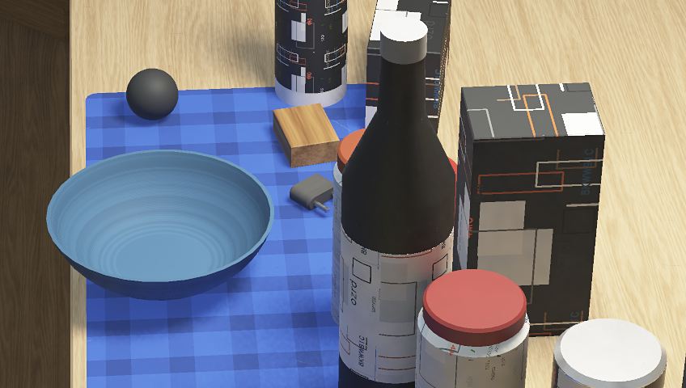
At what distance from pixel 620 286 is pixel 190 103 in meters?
0.416

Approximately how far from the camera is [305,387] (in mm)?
1732

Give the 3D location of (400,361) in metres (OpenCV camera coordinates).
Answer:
(0.039, 0.114, 1.663)

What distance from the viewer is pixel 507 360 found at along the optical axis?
1.597m

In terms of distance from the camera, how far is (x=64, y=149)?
3.172 meters

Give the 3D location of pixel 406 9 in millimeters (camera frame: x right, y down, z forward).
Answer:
(52, -152, 2003)

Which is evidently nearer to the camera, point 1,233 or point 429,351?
point 429,351

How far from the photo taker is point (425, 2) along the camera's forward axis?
2012 millimetres

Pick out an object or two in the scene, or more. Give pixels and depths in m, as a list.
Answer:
- bowl (160, 222): 1.882 m
- block (305, 135): 1.957 m

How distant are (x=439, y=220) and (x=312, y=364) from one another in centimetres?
19.8

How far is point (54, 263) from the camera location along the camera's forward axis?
9.751 feet

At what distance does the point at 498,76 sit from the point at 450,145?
115 millimetres

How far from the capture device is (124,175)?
1.883 metres

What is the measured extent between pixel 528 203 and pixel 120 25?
552mm

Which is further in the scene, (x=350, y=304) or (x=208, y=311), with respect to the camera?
(x=208, y=311)

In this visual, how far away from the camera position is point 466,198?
1726 mm

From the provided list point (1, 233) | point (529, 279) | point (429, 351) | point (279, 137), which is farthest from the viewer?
point (1, 233)

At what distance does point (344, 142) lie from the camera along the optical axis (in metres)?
1.716
